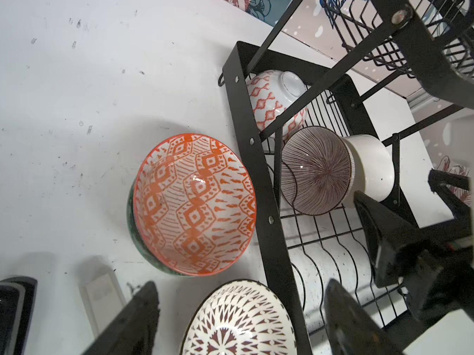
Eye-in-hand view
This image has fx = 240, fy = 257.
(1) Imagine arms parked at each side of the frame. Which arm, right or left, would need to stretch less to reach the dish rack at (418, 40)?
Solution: right
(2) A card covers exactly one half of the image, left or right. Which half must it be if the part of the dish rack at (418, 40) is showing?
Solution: left
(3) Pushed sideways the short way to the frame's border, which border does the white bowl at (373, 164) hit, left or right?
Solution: right
